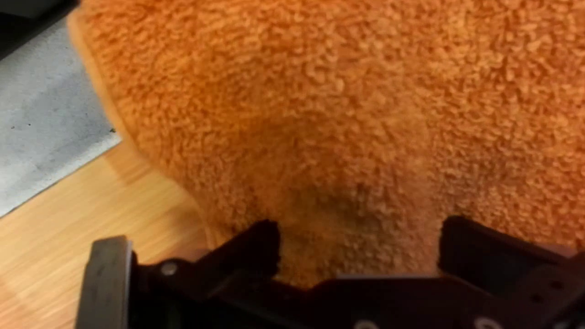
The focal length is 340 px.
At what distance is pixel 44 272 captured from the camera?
0.473 ft

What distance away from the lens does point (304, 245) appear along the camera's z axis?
5.37 inches

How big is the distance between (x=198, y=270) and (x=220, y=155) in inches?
1.77

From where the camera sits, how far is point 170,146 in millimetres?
123

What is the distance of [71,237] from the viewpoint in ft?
0.461

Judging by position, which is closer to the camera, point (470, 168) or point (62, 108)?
point (470, 168)

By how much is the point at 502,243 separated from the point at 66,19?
0.790 meters

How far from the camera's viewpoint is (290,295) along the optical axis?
8.1cm

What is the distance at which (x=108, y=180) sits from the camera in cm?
13.5

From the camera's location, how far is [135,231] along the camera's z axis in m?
0.141

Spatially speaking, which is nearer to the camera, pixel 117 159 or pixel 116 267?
pixel 116 267

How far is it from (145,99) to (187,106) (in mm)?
15

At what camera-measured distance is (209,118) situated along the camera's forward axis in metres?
0.122

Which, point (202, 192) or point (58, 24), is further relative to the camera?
point (58, 24)

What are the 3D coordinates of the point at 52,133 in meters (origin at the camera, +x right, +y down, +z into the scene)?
(-0.499, -0.064, 0.701)

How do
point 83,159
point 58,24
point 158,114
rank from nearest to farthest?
point 158,114 < point 58,24 < point 83,159

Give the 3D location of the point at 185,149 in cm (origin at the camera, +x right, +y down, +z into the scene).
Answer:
(-3.9, -0.5, 12.3)

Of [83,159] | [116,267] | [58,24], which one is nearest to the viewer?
[116,267]

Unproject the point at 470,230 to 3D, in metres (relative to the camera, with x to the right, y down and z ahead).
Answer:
(0.062, 0.023, 0.115)

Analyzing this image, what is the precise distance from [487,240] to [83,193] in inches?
5.97

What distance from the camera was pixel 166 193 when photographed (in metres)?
0.137

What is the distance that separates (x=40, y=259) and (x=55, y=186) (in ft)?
0.113

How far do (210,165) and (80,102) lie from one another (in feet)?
2.299
